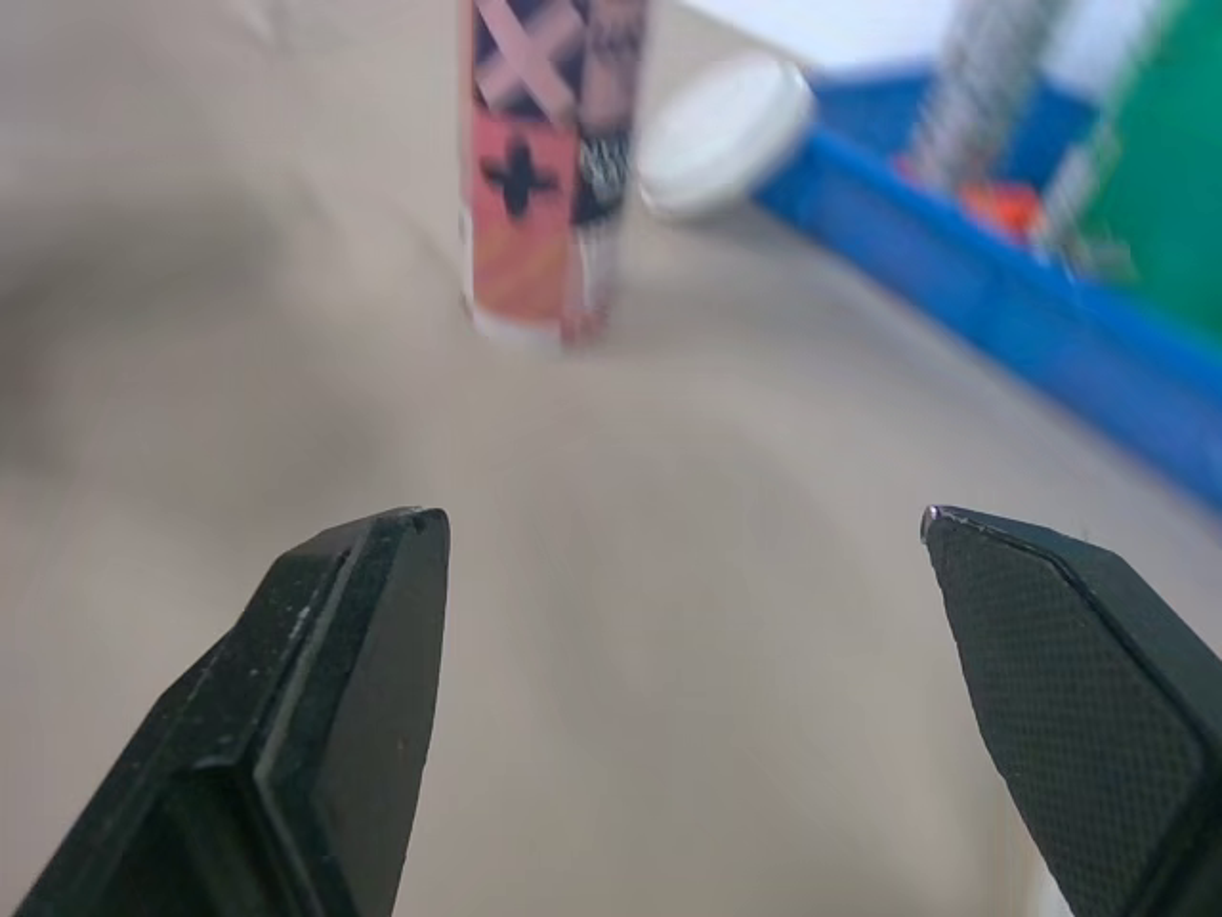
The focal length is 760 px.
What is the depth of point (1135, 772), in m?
0.062
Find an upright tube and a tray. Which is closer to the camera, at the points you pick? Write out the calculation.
Upright tube: at (556, 165), depth: about 27.1 cm
Tray: at (991, 287), depth: about 33.3 cm
Depths: 27.1 < 33.3
Closer: upright tube
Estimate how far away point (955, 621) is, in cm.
9.5
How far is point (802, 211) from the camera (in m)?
0.401
